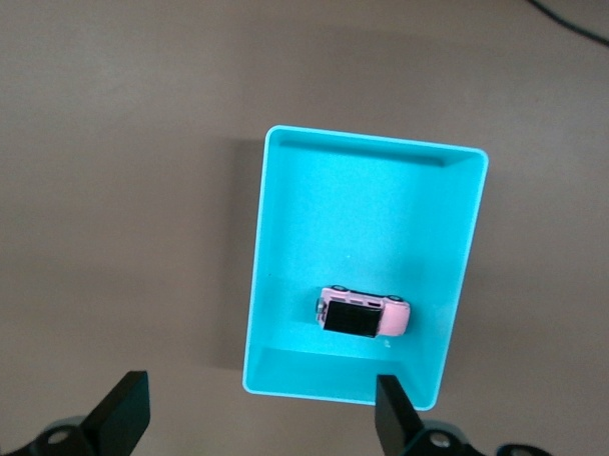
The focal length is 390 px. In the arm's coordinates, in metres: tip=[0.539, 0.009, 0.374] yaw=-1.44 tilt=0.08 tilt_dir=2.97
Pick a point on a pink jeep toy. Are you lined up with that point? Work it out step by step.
Pink jeep toy: at (362, 314)
Spot straight below the gripper: (286, 232)
Gap right in the picture ≈ 0.097 m
Gap up in the picture ≈ -0.099 m
Picture right, in the arm's axes = (cos(yaw), sin(yaw)) = (cos(-1.44), sin(-1.44)) = (0.130, -0.991)
Picture up, in the arm's axes = (-sin(yaw), cos(yaw)) = (0.991, 0.130)
Move = gap right · picture right + gap up · picture up = 0.097 · (0.130, -0.991) + (-0.099) · (0.991, 0.130) = (-0.085, -0.109) m
Target = tip + move = (0.539, 0.009) + (-0.085, -0.109) = (0.454, -0.100) m
Length of the move = √((-0.085)² + (-0.109)²) = 0.138 m
Lined up (within 0.02 m)? 0.138 ≥ 0.02, so no
